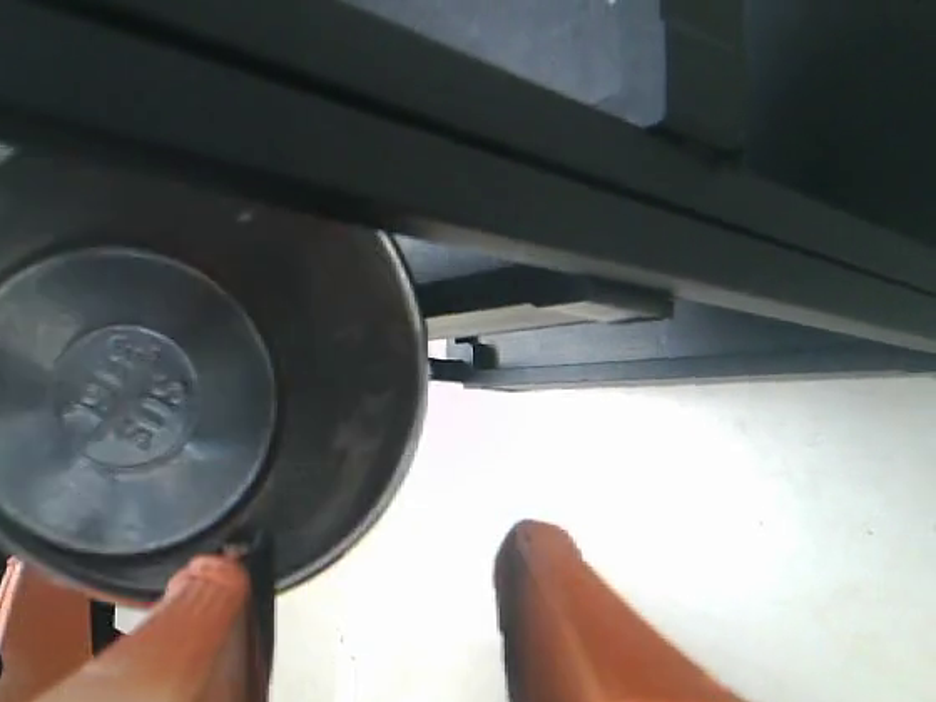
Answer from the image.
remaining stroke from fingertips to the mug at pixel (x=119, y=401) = 1.2in
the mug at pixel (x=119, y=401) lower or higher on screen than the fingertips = higher
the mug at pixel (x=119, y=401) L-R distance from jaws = left by 1.9in
